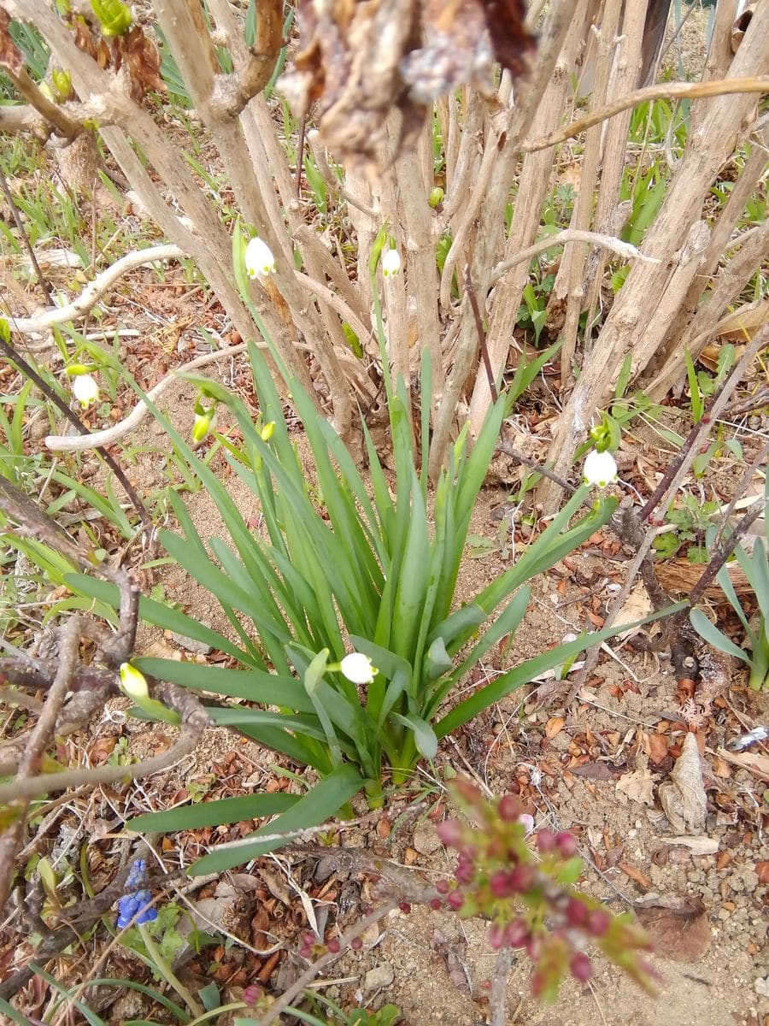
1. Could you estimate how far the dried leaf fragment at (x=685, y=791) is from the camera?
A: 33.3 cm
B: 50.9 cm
B
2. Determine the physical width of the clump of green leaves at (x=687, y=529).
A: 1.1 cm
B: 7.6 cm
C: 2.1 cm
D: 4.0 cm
D
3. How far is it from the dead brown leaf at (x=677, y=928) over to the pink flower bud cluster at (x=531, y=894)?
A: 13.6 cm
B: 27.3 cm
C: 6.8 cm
B
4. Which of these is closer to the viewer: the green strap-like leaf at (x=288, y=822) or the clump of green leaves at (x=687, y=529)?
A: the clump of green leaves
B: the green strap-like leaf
B
